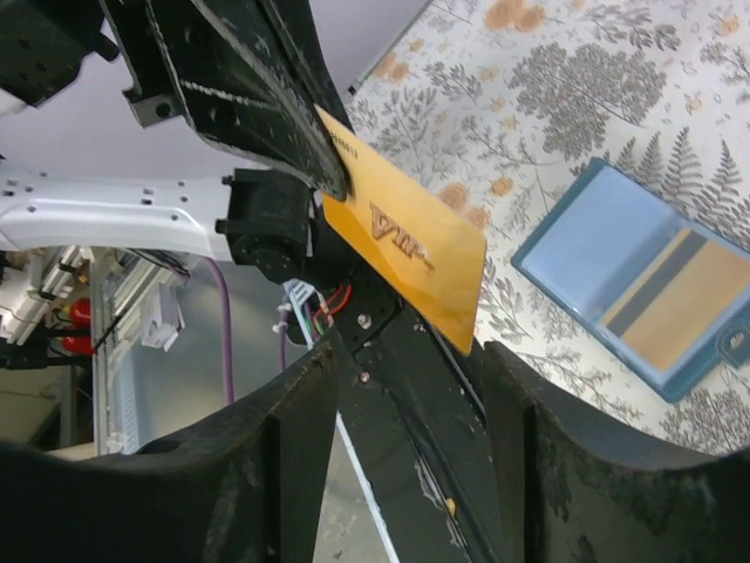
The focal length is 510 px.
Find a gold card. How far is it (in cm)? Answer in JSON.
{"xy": [409, 235], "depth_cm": 15.5}
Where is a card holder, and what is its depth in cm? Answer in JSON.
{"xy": [665, 290], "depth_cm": 33.2}
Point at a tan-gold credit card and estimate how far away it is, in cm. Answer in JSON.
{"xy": [695, 276], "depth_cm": 32.4}
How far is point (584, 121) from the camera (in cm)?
42.5
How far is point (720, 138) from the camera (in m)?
0.35
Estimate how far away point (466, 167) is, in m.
0.49
